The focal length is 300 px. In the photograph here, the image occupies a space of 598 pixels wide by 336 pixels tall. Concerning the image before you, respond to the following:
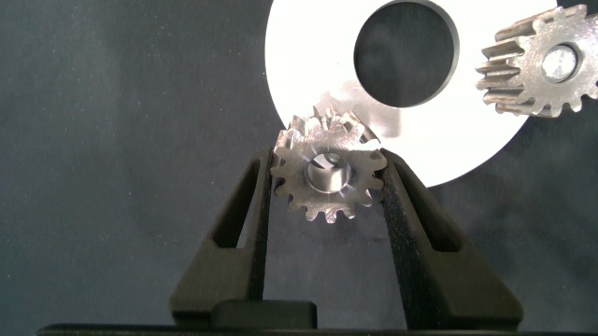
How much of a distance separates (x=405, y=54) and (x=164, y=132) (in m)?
0.136

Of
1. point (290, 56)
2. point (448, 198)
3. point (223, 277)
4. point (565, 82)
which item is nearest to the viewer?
point (223, 277)

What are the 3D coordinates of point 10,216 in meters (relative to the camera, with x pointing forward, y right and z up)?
(0.190, -0.182, -0.031)

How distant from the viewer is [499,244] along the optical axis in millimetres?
178

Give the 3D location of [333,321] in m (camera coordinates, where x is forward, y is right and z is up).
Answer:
(0.197, 0.022, -0.100)

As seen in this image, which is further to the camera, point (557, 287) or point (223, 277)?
point (557, 287)

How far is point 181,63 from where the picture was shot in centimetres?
16.1

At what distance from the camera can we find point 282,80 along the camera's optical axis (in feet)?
0.505

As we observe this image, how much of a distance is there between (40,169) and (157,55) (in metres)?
0.103

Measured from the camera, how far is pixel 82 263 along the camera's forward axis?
19.6 centimetres

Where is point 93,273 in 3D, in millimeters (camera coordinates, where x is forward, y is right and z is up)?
(197, -134, -69)

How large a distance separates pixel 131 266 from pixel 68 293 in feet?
0.171

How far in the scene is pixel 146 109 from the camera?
16.8 cm

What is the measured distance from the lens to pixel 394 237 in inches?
3.85

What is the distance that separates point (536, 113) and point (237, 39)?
13.8 cm

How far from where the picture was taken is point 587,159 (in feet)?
0.534

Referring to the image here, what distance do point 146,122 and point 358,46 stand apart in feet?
0.403

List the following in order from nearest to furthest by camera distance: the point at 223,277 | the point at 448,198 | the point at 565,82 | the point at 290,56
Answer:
1. the point at 223,277
2. the point at 565,82
3. the point at 290,56
4. the point at 448,198

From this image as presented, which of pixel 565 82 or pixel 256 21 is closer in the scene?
pixel 565 82

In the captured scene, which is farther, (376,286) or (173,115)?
(376,286)

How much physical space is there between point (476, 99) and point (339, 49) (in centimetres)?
7.3

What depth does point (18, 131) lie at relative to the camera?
17.6cm

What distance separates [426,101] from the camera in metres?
0.154
